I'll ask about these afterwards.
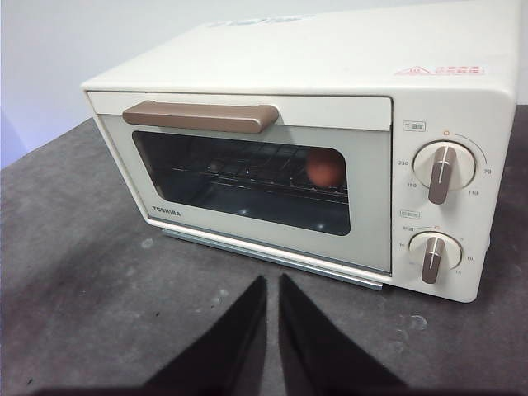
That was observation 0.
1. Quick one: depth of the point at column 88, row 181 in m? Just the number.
0.636
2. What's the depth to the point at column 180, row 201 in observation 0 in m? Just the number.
0.420
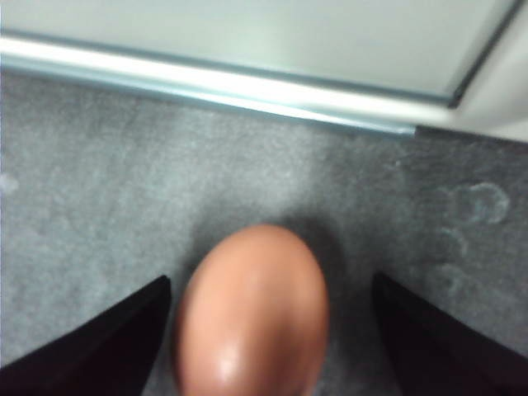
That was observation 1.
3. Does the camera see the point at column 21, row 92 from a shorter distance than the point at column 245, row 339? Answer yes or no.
No
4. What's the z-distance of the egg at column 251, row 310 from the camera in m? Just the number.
0.095
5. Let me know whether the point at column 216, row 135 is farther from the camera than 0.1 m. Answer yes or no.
Yes
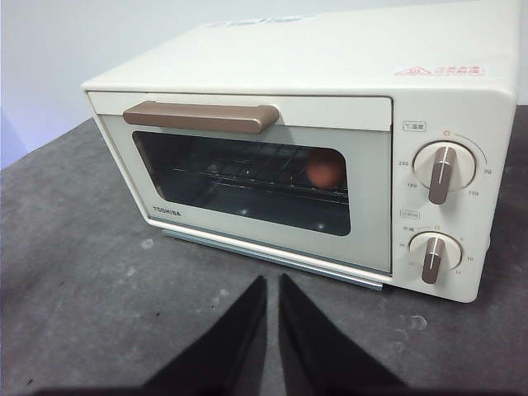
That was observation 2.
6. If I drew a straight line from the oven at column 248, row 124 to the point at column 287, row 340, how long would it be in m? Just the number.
0.184
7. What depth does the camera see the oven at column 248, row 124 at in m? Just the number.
0.258
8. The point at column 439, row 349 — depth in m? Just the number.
0.298
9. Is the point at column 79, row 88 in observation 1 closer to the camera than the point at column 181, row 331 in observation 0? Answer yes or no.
Yes
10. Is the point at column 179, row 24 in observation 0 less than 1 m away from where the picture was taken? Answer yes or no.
Yes
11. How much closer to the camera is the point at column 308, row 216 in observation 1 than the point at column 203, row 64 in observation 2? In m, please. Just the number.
0.203
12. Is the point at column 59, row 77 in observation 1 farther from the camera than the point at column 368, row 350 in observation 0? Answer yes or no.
No
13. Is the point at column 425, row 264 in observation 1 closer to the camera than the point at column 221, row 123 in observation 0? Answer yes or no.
Yes
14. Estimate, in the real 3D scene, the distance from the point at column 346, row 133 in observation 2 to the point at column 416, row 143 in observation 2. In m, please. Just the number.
0.046
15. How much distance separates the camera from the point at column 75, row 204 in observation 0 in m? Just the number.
0.581
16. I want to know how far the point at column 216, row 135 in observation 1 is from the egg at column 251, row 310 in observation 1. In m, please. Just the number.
0.079
